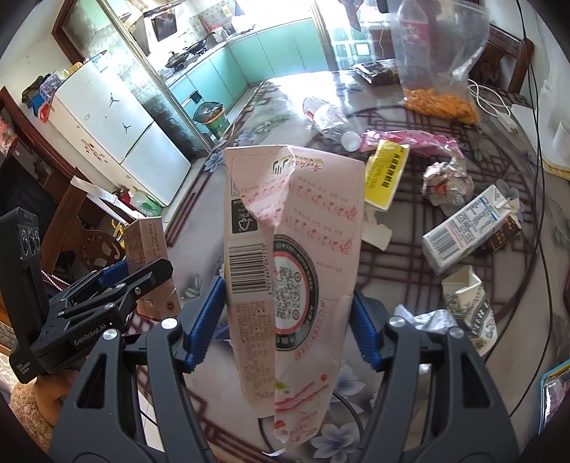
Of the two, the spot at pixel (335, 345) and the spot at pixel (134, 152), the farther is the spot at pixel (134, 152).
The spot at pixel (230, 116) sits 2.23 meters from the camera.
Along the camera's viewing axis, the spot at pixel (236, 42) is 1.96 meters out.
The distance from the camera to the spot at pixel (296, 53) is 1.98 meters.
